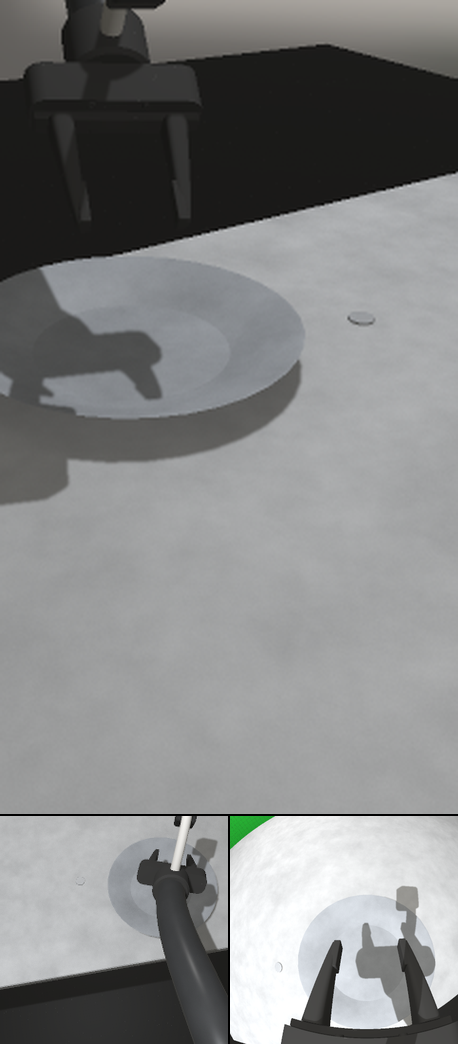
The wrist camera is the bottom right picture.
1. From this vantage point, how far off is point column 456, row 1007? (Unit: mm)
807 mm
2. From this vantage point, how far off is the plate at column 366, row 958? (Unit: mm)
206 mm
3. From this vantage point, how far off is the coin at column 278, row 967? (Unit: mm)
232 mm
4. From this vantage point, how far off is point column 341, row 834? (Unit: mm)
285 mm
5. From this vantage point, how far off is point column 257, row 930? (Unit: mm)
262 mm
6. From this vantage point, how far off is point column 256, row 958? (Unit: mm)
249 mm
